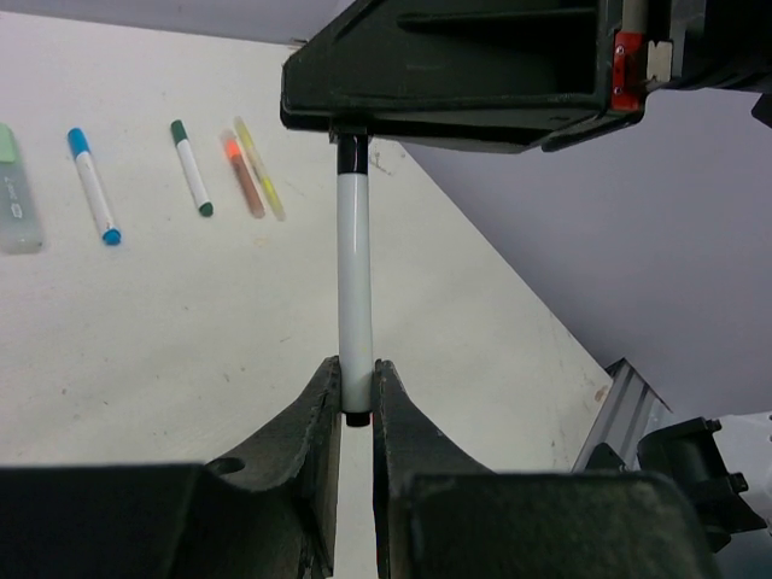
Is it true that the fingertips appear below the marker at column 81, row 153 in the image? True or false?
true

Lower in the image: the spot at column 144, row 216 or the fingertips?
the fingertips

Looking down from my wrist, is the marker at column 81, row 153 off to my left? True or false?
true

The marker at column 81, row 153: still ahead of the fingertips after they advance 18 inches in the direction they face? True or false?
false

